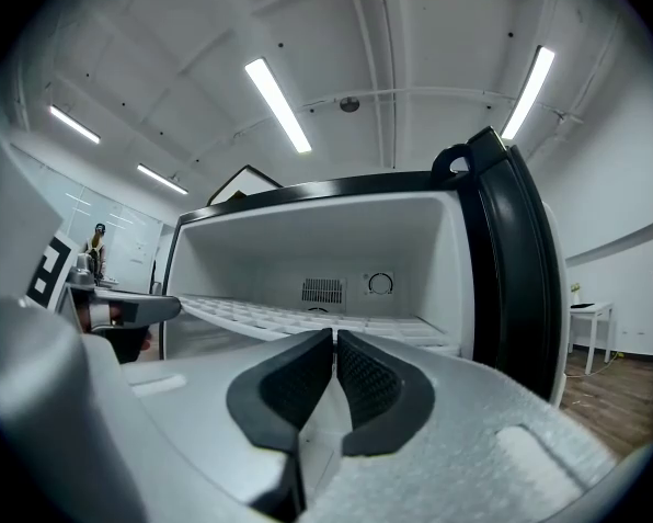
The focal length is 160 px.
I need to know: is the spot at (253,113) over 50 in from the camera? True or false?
true

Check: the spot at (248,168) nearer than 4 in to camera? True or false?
false

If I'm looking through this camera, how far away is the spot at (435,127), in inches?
about 64.3 in

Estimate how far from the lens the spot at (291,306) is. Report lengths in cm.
about 35.2 cm

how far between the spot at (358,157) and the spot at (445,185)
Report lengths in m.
about 3.004 m

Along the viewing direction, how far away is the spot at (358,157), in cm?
about 251.4 cm

